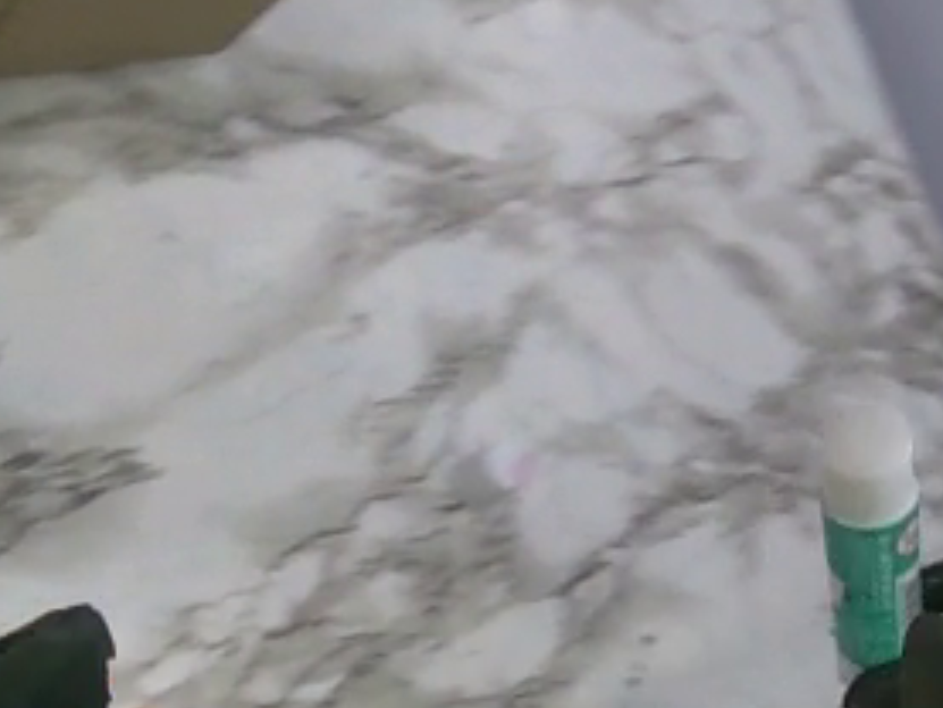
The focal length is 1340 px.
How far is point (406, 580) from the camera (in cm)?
45.7
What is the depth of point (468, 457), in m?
0.49
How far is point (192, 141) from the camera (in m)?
0.46
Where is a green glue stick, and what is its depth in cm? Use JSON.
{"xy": [873, 495], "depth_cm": 27.0}
